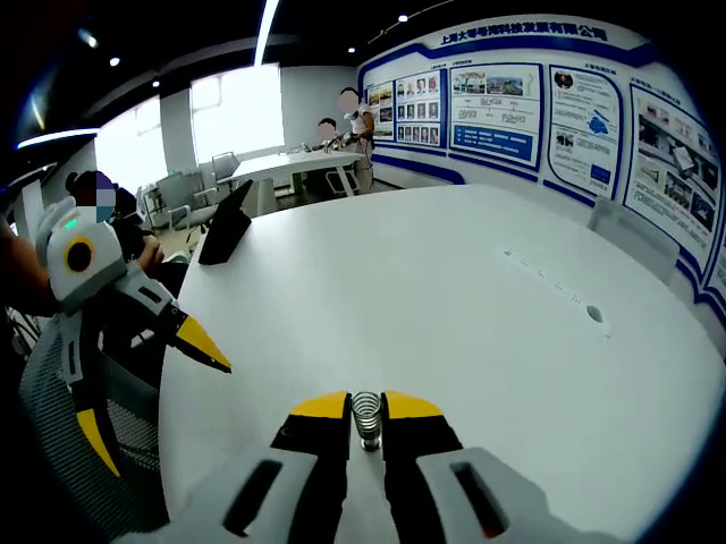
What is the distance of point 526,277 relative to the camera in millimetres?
346

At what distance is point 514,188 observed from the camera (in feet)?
6.156

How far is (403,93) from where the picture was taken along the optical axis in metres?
2.647

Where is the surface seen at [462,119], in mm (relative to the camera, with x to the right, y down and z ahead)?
(1050, -1777, 2053)

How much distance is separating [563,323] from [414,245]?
0.293m

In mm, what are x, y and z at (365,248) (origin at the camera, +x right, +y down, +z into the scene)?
(-2, -57, 429)

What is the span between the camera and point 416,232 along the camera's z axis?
48.1 centimetres

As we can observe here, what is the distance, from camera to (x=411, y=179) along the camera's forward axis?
331.9 cm

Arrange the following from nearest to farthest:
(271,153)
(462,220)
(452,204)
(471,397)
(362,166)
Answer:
(471,397) < (462,220) < (452,204) < (362,166) < (271,153)

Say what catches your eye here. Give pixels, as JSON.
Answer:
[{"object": "spring", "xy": [365, 418]}]

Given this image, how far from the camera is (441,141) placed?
2475 millimetres

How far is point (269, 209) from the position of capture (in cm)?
209.0

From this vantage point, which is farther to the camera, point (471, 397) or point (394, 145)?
point (394, 145)

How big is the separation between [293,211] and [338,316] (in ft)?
1.481

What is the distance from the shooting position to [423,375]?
8.48 inches

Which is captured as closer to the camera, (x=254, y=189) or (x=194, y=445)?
(x=194, y=445)

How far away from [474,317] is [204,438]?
32.9 centimetres

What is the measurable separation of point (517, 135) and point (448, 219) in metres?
1.965
